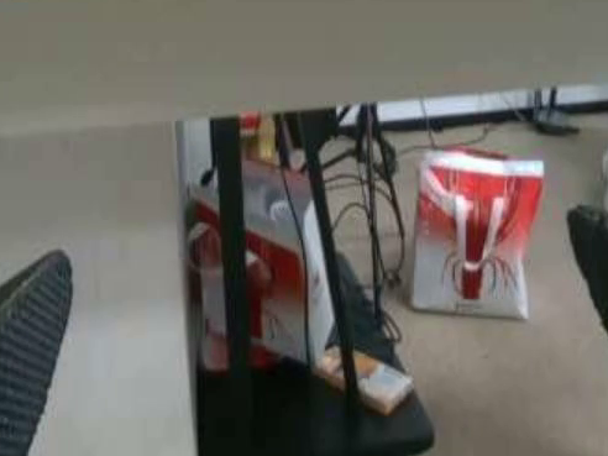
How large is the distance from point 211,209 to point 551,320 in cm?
90.5

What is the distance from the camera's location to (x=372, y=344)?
1.28 meters

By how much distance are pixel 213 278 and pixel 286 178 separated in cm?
20.3

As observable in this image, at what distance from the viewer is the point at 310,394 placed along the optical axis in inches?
45.38

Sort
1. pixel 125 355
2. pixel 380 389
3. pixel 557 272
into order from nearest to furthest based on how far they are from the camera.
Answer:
pixel 125 355, pixel 380 389, pixel 557 272

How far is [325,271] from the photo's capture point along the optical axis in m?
1.03

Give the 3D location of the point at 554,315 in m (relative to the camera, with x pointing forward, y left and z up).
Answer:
(1.542, -0.626, -0.165)

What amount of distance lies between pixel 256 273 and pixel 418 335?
539mm

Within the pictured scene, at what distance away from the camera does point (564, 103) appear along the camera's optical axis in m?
3.04

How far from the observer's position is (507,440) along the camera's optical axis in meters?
1.17

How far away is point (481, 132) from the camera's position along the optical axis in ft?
9.73

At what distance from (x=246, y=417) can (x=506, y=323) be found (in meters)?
0.75

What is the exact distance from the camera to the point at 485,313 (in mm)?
1526

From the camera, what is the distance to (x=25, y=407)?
0.10 m

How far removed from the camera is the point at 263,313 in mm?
1143

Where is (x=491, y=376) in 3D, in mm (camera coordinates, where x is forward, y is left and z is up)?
(1340, -408, -243)

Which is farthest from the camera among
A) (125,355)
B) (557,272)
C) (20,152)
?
(557,272)

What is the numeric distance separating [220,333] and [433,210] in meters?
0.59

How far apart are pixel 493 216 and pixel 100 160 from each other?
97.9 cm

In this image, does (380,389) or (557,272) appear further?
(557,272)

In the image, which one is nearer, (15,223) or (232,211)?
(15,223)

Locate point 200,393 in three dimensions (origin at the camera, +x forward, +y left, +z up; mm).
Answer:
(1158, 195, -240)
